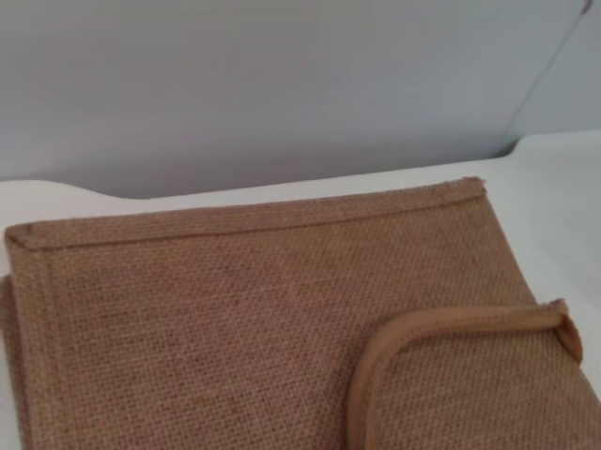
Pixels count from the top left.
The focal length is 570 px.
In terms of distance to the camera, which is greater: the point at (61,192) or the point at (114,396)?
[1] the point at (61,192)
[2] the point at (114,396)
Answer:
1
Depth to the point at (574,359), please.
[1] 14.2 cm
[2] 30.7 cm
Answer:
2
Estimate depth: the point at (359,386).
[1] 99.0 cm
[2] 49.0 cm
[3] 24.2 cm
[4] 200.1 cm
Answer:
3
